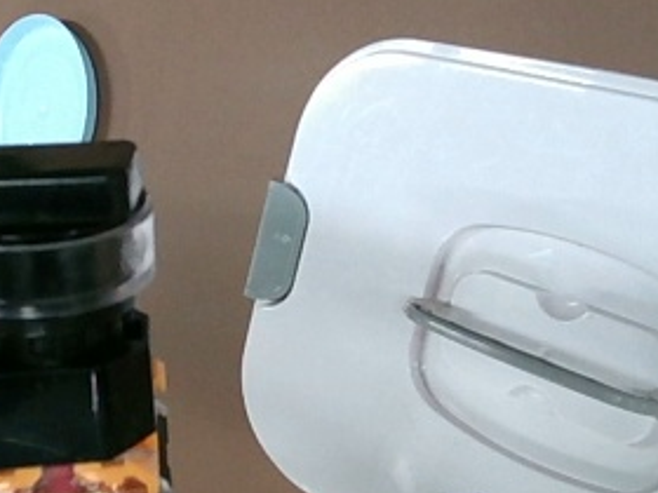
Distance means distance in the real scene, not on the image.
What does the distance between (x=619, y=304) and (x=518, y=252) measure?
0.048 meters

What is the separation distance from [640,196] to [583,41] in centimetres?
20.0

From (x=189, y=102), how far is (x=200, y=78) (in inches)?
0.92

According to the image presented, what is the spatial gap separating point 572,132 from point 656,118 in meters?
0.035

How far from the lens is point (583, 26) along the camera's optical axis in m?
0.550

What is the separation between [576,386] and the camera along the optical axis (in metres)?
0.358

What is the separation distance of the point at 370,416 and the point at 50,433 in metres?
0.313

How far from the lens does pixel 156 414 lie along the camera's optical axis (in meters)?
0.161

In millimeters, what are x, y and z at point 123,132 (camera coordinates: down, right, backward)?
(-103, -186, -801)

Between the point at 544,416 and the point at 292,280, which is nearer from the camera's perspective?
the point at 544,416

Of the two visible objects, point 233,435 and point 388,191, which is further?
point 233,435

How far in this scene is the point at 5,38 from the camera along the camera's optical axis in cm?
87.6

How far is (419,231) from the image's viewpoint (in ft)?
1.433

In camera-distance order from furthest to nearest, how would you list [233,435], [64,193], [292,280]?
[233,435], [292,280], [64,193]

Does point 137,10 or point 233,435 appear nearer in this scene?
point 233,435

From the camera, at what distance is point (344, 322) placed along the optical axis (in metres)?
0.460

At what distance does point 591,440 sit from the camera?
0.392 meters

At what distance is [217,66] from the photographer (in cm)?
73.0

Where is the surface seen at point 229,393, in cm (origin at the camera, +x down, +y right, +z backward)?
(11.5, -8.0, -72.3)

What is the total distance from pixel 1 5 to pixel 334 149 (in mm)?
612

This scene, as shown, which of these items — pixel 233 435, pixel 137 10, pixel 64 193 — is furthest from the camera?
pixel 137 10

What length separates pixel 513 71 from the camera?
412 millimetres

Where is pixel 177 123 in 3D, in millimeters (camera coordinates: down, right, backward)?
(-105, -129, -759)
